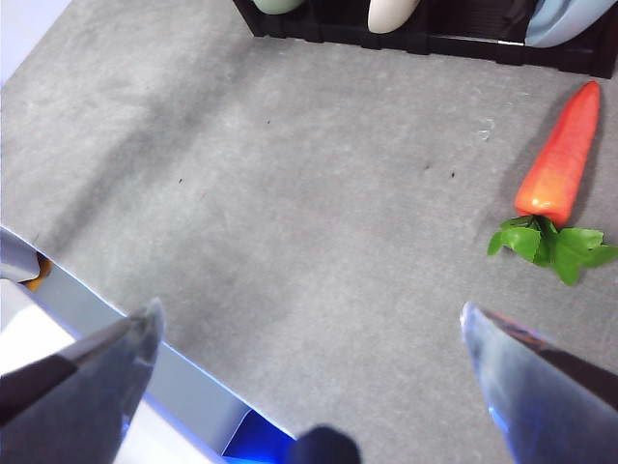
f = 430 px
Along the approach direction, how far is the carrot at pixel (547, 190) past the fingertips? about 19.2cm
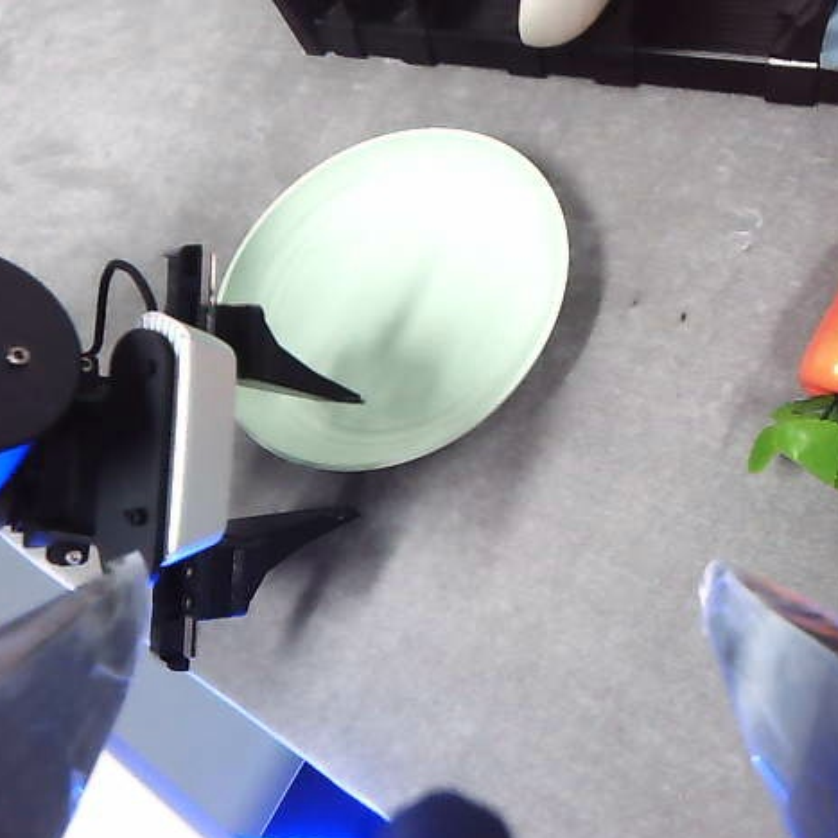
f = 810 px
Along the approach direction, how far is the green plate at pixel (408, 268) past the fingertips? about 33.7cm
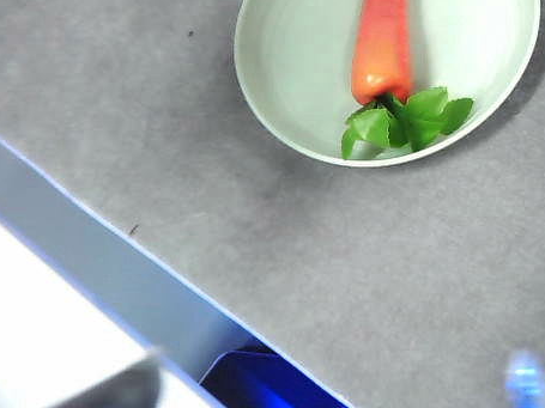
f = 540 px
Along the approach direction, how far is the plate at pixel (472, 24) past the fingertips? about 28.4cm
